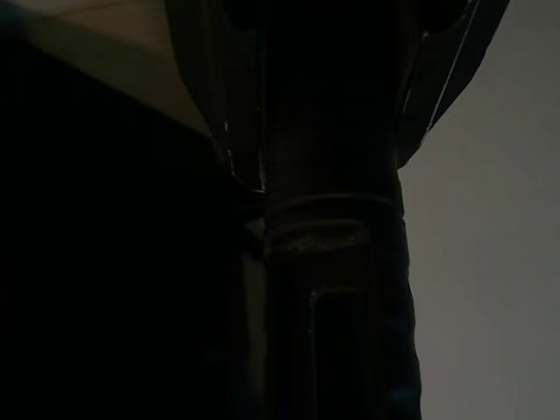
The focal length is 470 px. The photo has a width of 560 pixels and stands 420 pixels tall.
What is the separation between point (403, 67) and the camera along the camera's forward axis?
7.6cm

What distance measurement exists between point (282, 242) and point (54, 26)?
966 mm

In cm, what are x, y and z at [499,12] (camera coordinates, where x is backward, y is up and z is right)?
(-7.3, 2.9, 3.3)

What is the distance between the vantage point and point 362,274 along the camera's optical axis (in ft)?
0.211

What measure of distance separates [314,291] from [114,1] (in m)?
0.950

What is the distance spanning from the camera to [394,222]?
68 mm

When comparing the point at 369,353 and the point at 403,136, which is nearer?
the point at 369,353

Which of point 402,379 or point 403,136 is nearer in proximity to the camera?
point 402,379

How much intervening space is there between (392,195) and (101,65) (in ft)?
2.948

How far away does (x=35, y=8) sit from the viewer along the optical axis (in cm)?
99.3

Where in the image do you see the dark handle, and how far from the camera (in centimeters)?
[328,260], 6.5 centimeters

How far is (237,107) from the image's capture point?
0.076 meters

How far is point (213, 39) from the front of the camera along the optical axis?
0.220ft

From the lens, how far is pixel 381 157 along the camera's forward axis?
0.072m

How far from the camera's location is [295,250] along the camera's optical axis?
67 mm

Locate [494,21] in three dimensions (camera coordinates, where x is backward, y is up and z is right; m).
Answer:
(-0.073, 0.028, 0.032)

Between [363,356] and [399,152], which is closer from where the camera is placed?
[363,356]
